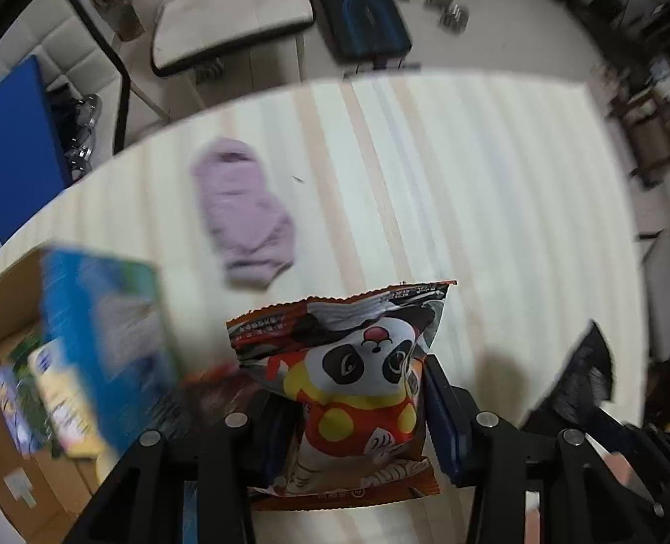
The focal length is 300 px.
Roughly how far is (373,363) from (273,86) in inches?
44.70

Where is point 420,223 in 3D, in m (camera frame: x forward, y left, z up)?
(0.214, -0.063, 0.036)

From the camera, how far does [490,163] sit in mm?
219

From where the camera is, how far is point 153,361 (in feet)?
0.526

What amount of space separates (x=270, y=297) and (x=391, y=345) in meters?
0.141

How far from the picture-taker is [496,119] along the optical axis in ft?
0.727

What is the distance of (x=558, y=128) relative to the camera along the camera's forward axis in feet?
0.737

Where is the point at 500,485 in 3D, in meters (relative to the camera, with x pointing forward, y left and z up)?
(0.045, -0.035, -0.046)

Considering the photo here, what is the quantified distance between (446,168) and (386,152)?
0.050m

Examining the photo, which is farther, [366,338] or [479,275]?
[479,275]

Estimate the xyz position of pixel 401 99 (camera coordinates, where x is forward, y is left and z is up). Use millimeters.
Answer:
(218, -53, 145)

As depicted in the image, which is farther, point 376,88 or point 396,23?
point 396,23

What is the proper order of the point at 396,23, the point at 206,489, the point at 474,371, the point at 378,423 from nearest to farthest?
the point at 206,489, the point at 378,423, the point at 474,371, the point at 396,23

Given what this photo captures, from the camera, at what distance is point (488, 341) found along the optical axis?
0.212 metres

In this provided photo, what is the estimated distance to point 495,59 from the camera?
3.239ft

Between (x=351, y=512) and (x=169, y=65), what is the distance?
899 mm

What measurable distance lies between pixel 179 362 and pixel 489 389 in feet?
0.812

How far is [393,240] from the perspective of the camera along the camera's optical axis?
212mm

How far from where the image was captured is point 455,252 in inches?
8.43

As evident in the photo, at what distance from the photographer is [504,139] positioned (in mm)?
221

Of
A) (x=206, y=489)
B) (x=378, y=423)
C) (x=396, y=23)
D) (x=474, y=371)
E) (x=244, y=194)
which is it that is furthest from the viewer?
(x=396, y=23)

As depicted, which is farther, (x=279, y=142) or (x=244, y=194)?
(x=279, y=142)

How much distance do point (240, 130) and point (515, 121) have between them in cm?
24.6
